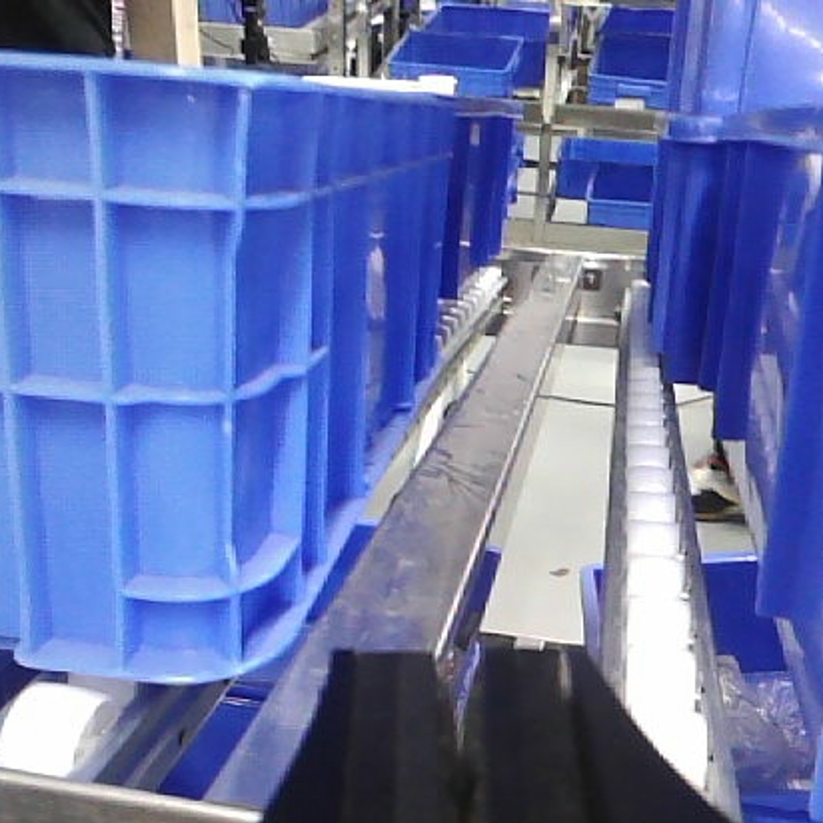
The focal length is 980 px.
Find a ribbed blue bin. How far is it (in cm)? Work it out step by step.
Pixel: (112, 342)
Edge pixels: (116, 677), (164, 67)
Size in pixels = √((164 - 116)² + (677 - 67)²) = 612 px
Actual size ≈ 15.7 cm
Distance = focal length · actual size / size in pixels = 980 · 15.7 / 612 = 25.1 cm
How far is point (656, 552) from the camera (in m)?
0.417
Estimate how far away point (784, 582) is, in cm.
31.8
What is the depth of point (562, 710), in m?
0.099
